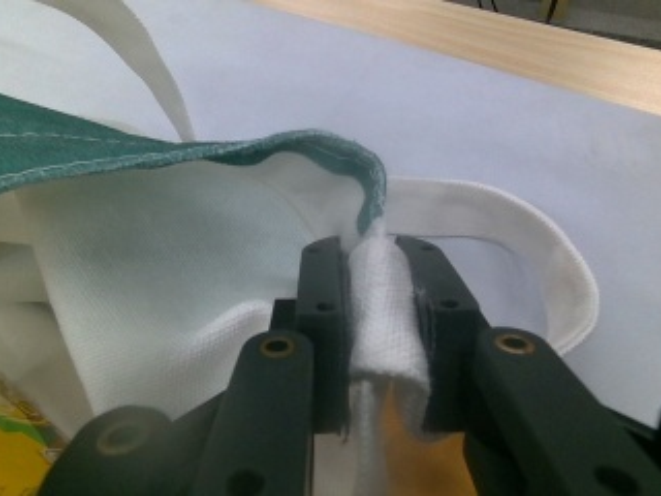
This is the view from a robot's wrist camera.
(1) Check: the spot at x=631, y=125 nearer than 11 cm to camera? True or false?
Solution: False.
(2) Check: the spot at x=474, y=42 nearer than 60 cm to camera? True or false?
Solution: True.
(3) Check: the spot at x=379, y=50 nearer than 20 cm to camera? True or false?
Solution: False.
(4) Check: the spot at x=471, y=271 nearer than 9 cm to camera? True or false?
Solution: False.
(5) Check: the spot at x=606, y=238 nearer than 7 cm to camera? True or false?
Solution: False.
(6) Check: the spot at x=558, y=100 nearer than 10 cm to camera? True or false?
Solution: False.
